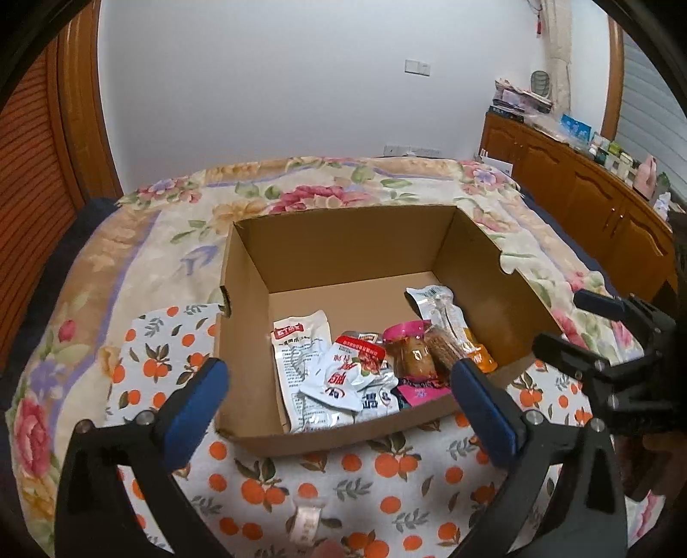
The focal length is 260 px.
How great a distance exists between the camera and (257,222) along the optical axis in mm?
295

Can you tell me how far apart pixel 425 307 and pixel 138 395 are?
0.407 m

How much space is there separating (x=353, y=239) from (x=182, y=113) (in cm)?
152.9

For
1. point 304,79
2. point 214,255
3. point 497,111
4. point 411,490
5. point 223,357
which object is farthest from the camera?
point 497,111

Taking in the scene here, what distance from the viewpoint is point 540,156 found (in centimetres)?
107.8

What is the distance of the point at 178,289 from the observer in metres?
0.403

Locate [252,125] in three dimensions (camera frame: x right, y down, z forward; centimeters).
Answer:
(-52.0, -94.0, 128.5)

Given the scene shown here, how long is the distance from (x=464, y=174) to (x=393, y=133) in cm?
89.5

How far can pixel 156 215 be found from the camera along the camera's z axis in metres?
0.548

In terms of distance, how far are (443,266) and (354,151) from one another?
142.7 cm

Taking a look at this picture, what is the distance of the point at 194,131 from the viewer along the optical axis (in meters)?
1.201

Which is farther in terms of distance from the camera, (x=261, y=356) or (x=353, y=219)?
(x=353, y=219)

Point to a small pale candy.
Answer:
(306, 521)

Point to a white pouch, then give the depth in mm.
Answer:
(296, 343), 309 mm

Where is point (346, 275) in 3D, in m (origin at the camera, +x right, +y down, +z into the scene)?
(0.008, -0.013, 0.386)

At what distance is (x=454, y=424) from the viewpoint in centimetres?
24.8

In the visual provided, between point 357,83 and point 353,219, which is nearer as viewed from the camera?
point 353,219

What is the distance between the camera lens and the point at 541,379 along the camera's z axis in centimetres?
28.0

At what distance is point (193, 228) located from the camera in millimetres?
544

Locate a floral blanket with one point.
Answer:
[326, 189]

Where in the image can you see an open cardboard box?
(343, 240)
